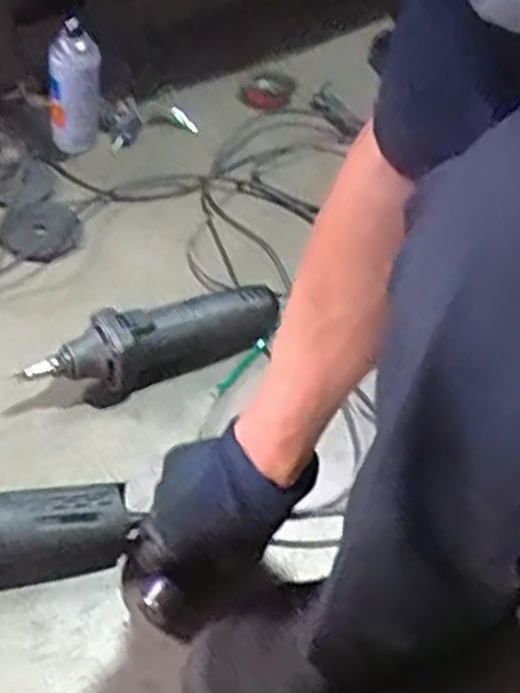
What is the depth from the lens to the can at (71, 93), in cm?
97.2
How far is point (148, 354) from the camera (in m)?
0.752
